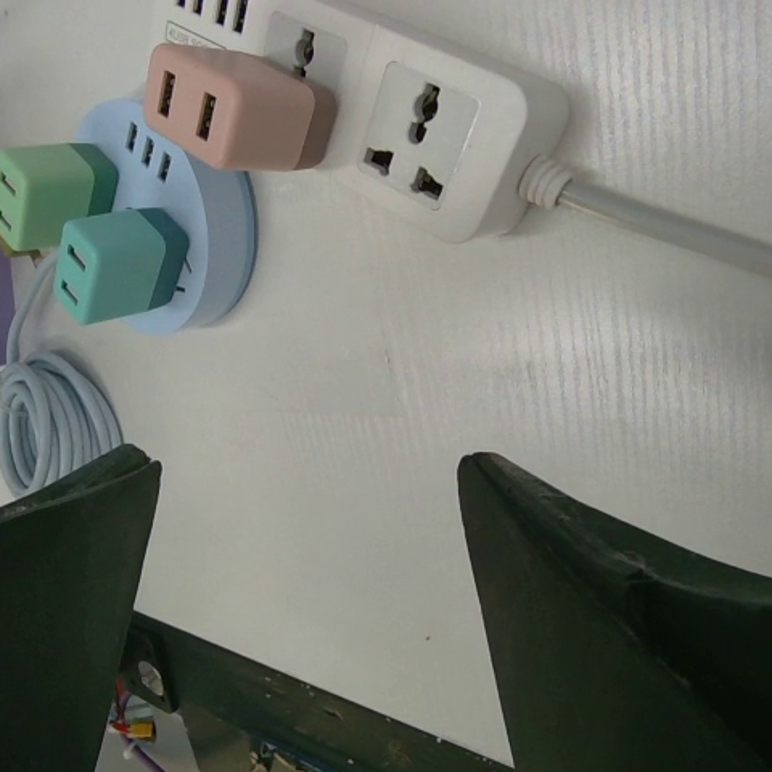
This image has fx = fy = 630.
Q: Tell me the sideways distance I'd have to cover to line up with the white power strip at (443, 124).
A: Right by 3.9 cm
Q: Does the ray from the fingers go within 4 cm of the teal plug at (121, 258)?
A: No
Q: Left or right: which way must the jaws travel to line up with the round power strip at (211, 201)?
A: Left
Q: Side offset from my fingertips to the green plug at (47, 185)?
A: Left by 10.9 cm
